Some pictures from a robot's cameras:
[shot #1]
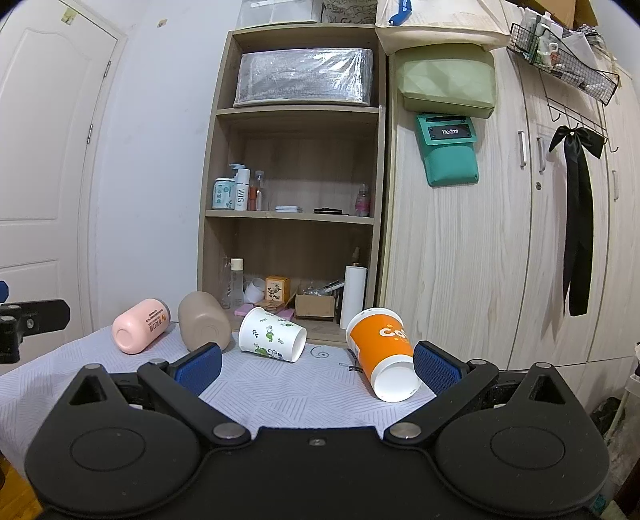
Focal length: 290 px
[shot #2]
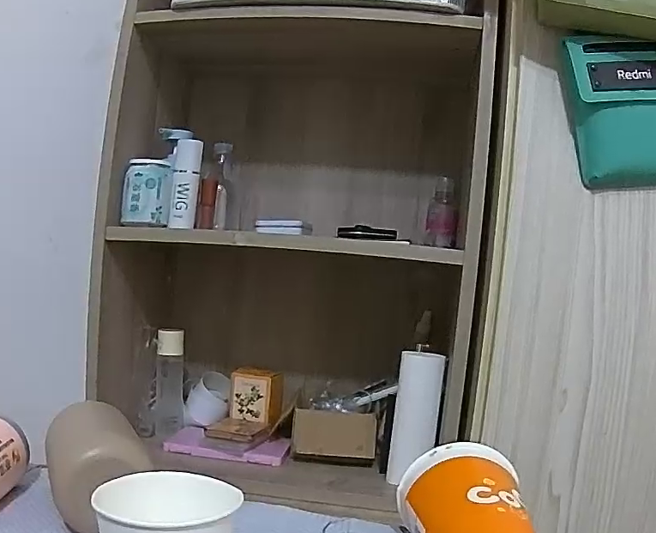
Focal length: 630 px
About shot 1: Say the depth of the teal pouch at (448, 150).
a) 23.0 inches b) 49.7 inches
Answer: a) 23.0 inches
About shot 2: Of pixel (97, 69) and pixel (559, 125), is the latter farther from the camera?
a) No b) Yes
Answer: a) No
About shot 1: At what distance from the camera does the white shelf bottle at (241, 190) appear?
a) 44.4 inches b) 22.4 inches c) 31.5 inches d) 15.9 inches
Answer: c) 31.5 inches
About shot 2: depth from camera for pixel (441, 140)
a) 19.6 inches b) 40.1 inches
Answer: b) 40.1 inches
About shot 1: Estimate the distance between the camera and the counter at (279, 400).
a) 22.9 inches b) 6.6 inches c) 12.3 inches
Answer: c) 12.3 inches
